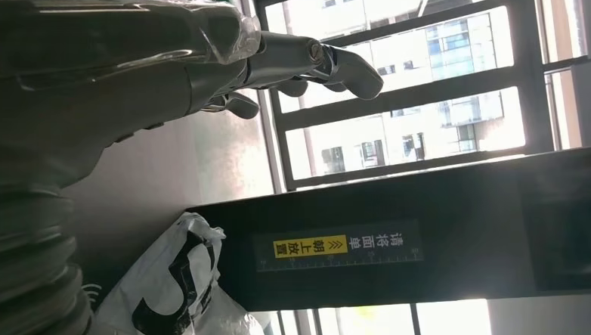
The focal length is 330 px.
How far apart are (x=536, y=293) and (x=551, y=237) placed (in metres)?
0.064

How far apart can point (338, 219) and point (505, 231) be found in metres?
0.184

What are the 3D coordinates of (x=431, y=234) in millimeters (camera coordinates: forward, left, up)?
(372, -157, -77)

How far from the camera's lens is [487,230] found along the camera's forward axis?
1.170 ft

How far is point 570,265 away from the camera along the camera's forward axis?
0.338 metres

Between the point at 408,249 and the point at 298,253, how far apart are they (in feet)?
0.439

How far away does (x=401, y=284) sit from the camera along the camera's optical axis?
1.258 ft

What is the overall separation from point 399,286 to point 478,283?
0.086 m

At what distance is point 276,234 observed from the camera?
0.425 meters

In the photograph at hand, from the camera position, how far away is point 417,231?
376mm

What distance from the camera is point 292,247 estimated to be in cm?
41.9

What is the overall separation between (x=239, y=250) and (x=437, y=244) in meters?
0.249

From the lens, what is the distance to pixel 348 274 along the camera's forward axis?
0.400m

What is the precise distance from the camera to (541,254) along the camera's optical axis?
34.4 cm

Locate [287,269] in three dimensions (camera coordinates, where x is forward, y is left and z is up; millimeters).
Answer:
(421, 10, -132)

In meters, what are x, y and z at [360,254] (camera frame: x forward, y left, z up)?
(0.395, -0.080, -0.106)

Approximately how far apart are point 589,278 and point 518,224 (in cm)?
8.6

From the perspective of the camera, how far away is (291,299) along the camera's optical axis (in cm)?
42.1
